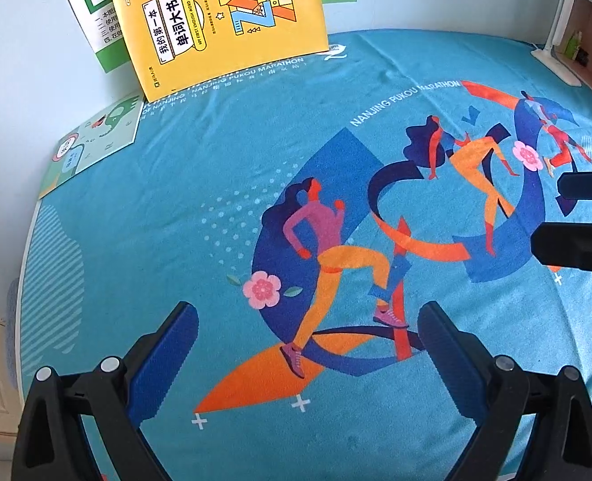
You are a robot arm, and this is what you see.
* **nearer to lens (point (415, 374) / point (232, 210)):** point (415, 374)
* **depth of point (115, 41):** 31 cm
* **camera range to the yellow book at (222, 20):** 32 cm
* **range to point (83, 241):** 27 cm
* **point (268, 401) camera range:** 18 cm
